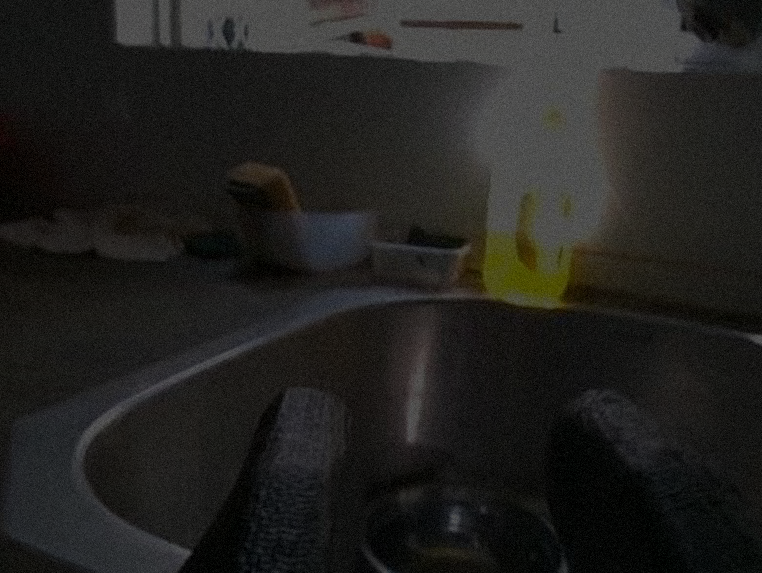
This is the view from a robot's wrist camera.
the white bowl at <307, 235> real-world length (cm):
12
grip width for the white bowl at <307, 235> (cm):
5
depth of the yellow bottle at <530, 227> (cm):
65
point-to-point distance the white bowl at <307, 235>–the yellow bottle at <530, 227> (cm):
19
